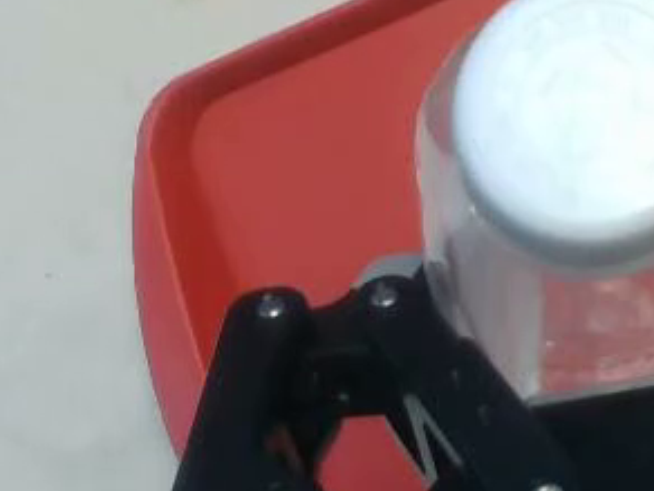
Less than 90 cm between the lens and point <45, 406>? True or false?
true
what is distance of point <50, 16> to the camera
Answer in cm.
58.6
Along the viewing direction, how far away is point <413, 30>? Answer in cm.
53.8
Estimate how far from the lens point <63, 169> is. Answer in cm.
57.9
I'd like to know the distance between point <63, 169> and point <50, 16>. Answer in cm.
6.3
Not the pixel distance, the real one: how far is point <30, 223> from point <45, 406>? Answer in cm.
7.7
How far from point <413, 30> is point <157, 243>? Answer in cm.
12.9
